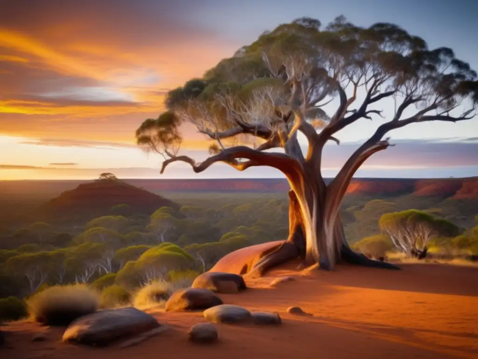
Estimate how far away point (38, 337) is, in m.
5.70
